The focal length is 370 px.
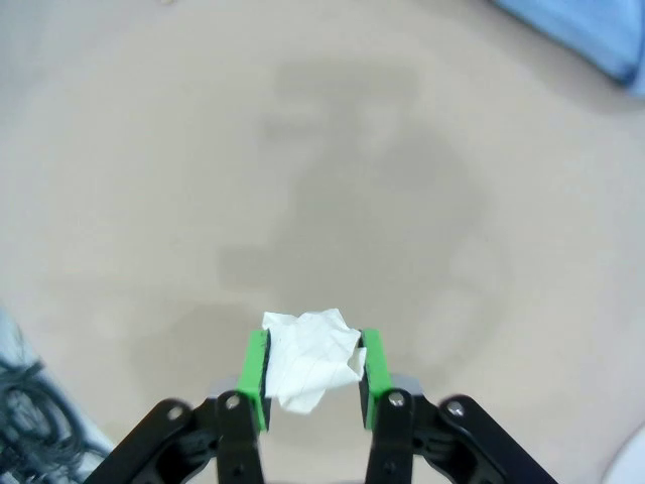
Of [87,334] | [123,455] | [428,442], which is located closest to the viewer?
[123,455]

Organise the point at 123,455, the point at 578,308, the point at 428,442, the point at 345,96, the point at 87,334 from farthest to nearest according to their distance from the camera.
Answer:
the point at 87,334 > the point at 578,308 > the point at 345,96 > the point at 428,442 > the point at 123,455

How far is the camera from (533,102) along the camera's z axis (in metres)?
0.188

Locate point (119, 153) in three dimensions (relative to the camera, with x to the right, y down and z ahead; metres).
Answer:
(-0.135, -0.065, 0.211)

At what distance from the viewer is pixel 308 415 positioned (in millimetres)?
260

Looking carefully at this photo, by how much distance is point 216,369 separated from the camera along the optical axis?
253mm

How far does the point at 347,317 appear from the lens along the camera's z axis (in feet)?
0.771

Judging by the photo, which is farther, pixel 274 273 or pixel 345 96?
pixel 274 273

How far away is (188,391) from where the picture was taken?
0.855ft

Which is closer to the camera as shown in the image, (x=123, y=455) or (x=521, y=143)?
(x=123, y=455)

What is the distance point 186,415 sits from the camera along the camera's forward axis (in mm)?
91

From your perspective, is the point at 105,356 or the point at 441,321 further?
the point at 105,356

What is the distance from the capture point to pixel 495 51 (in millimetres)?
181

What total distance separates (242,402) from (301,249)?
136 mm

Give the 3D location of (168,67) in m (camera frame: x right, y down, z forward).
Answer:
(-0.096, -0.115, 0.194)

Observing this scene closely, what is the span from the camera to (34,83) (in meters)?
0.197

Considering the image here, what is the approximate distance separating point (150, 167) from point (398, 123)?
0.511ft

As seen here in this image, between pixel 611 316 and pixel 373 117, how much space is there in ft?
0.791

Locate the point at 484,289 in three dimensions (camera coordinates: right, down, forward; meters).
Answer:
(0.106, 0.025, 0.224)

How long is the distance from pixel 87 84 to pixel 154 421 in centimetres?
23.0

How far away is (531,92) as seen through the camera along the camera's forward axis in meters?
0.186

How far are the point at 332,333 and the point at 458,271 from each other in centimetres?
12.4

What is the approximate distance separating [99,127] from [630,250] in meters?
0.397
